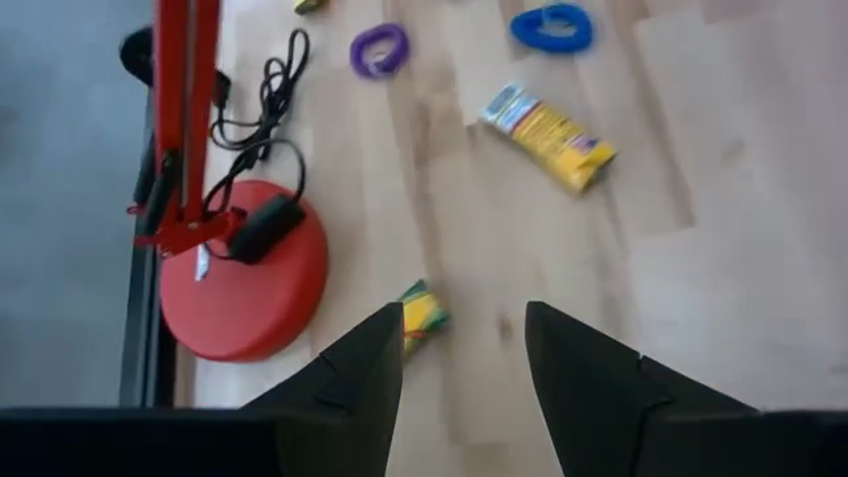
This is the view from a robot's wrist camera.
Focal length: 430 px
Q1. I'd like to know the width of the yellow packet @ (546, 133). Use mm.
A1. 33

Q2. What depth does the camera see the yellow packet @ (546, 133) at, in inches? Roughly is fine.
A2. 11

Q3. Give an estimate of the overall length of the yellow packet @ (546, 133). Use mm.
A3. 90

